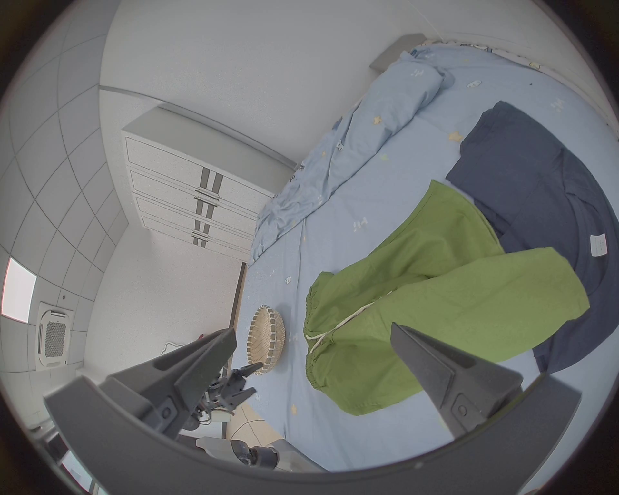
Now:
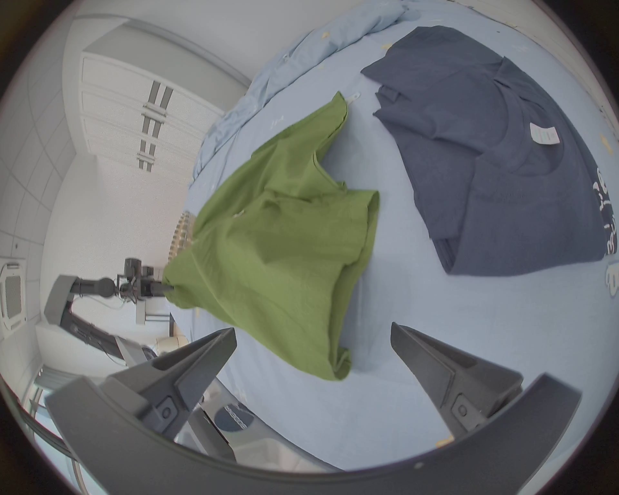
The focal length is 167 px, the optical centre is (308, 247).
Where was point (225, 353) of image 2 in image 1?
on the gripper
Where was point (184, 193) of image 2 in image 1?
[238, 266]
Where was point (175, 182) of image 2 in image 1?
[229, 257]
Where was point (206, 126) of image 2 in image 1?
[257, 207]
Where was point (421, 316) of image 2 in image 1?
out of view
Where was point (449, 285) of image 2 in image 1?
out of view
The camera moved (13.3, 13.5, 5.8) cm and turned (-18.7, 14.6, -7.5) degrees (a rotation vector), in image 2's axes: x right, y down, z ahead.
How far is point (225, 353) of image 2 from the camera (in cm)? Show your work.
In image 1: it moves with the camera, so can't triangulate
Depth ≈ 7.5 cm
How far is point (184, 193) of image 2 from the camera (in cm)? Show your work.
In image 1: (238, 266)
Lens distortion: too large to triangulate
Depth ≈ 210.0 cm
